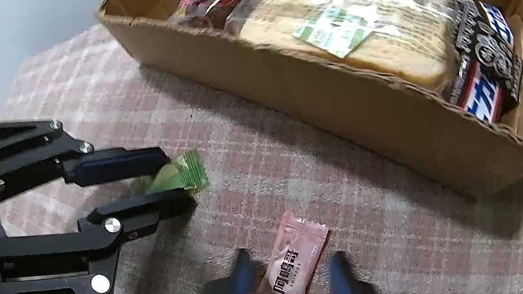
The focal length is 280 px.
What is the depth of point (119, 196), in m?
0.148
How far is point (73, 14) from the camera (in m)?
0.341
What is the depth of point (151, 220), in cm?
11.0
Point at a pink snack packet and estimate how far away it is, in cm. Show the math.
Position in the image: (299, 239)
Edges: (269, 260), (311, 275)
Apparent span = sqrt((311 - 269)**2 + (275 - 260)**2) = 45 px
Real span ~ 2.0 cm
Distance = focal length * real span / apparent span = 280 * 2.0 / 45 = 12.4 cm
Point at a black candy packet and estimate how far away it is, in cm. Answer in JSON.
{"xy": [483, 36], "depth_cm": 9.5}
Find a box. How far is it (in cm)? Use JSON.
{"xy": [376, 110], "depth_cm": 8.7}
